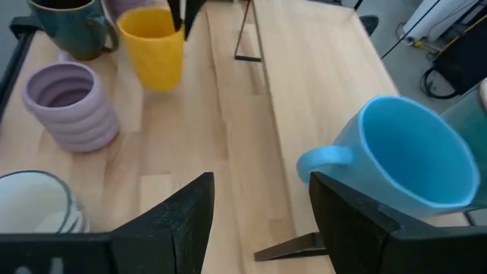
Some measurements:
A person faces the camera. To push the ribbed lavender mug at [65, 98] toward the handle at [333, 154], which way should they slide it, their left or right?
left
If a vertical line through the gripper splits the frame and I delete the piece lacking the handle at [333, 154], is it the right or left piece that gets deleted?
left
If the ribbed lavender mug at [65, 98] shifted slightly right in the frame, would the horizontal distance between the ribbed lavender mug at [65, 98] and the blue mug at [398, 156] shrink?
yes
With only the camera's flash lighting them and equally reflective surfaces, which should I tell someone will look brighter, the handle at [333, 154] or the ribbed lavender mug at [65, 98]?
the handle
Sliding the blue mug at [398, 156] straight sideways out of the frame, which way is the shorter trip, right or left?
right
